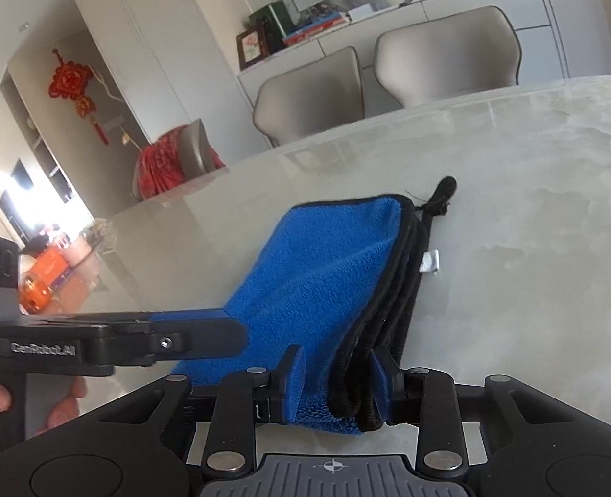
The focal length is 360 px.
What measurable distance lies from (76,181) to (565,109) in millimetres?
3379

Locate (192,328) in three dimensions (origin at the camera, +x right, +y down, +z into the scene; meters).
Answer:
(-0.051, 0.035, 0.155)

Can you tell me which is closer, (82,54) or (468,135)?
(468,135)

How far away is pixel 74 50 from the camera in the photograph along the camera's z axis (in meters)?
2.575

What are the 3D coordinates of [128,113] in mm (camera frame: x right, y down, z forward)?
(-1728, -1311, 3097)

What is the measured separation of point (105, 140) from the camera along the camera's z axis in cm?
296.0

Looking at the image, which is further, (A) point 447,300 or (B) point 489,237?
(B) point 489,237

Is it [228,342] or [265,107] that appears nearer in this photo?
[228,342]

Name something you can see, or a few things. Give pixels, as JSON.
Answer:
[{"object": "towel", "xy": [324, 260]}]

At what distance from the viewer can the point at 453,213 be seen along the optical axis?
270 millimetres

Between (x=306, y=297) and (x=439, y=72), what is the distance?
3.356ft

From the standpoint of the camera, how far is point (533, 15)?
847 millimetres

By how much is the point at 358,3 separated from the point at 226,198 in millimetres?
1331

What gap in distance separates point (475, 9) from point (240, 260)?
3.807 ft

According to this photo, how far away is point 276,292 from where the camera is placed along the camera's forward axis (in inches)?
9.53

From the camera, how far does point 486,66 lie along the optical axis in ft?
2.907

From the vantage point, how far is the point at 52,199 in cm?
296.0

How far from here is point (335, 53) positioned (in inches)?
44.22
